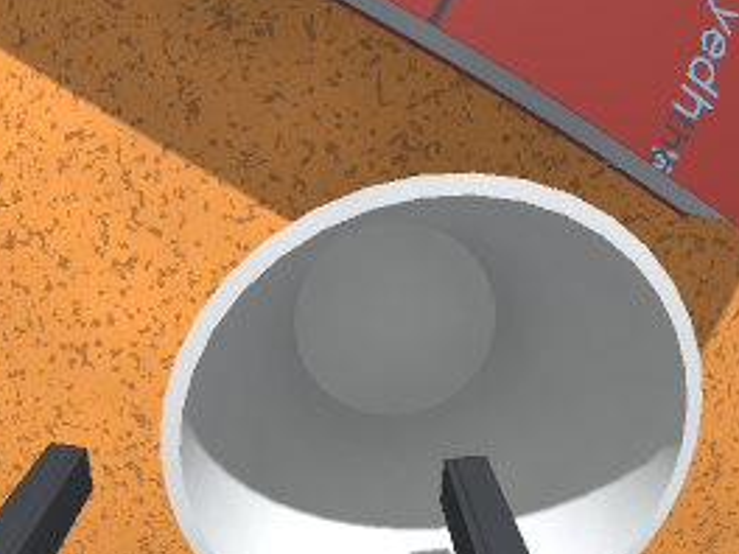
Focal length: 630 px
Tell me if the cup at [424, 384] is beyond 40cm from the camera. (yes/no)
No.

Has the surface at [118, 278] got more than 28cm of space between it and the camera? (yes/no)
No.

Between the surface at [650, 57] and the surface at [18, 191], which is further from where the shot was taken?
surface at [18, 191]

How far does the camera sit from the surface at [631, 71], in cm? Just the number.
13.4

